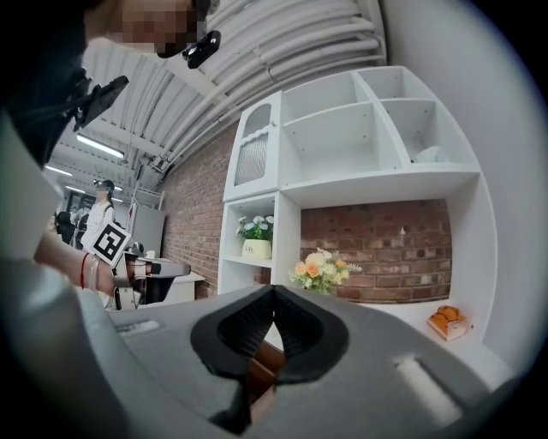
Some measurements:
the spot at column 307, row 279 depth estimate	348 mm
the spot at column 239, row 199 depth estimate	540 mm
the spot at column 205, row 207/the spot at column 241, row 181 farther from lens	The spot at column 205, row 207
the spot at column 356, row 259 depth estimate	533 mm
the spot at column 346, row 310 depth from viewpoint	59 mm
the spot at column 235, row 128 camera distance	1308 mm
